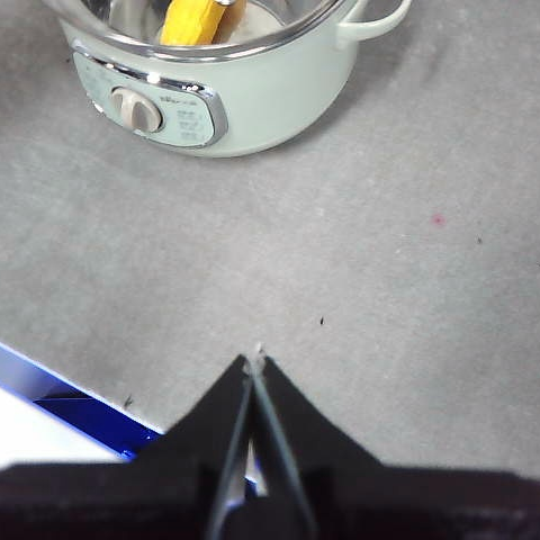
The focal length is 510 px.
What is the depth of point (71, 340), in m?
0.41
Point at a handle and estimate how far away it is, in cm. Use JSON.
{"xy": [352, 30], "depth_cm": 35.0}
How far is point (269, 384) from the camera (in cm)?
10.9
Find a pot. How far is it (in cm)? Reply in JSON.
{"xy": [240, 96], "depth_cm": 35.6}
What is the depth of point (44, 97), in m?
0.48
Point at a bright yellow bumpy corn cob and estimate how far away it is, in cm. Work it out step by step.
Pixel: (192, 21)
Edge pixels: (164, 22), (218, 22)
Apparent size = 218 - 164 = 54 px
True size ≈ 4.5 cm
Depth = focal length * true size / apparent size = 510 * 4.5 / 54 = 42.5 cm
